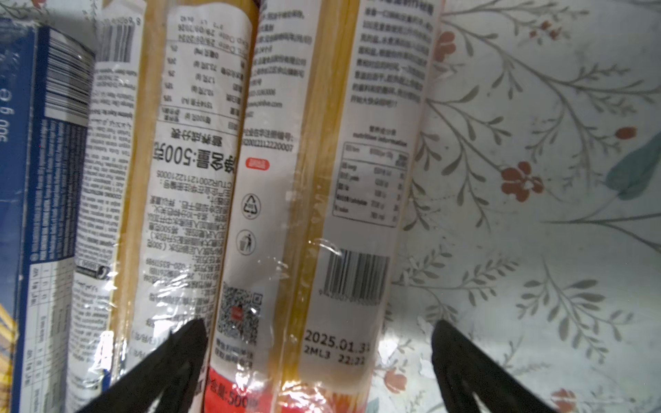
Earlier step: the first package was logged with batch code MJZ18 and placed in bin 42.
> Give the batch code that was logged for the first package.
The batch code logged for the first package was MJZ18.
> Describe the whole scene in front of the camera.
Two long, clear-and-white packages with yellowish contents and Chinese text lie side by side on a pale cloth or surface patterned with flowers and leafy branches. A dark blue box with a barcode is at the left edge. Two dark, blurry gripper fingers reach in from the bottom.
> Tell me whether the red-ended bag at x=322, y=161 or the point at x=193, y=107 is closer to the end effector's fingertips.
The red-ended bag.
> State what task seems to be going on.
The gripper seems to be reaching toward the packages, perhaps to pick one up.
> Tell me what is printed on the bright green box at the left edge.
The box there is dark blue, not green; it has a barcode and small text.
